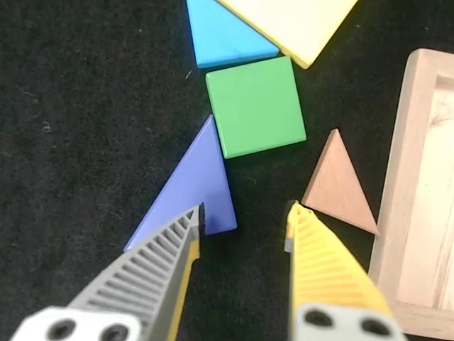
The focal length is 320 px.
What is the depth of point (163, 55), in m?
0.140
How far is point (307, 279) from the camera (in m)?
0.089
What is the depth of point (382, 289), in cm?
13.8
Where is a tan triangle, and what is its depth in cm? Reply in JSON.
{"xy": [336, 188], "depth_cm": 13.5}
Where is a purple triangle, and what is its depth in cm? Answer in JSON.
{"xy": [191, 188], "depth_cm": 13.1}
